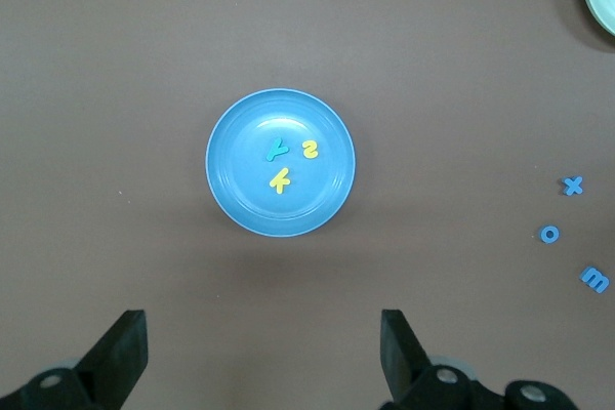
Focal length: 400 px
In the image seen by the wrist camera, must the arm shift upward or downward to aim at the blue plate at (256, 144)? I'd say up.
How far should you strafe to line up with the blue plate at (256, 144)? Estimate: 3.5 cm to the left.
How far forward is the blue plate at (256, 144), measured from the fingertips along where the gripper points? The blue plate at (256, 144) is 38.0 cm ahead.
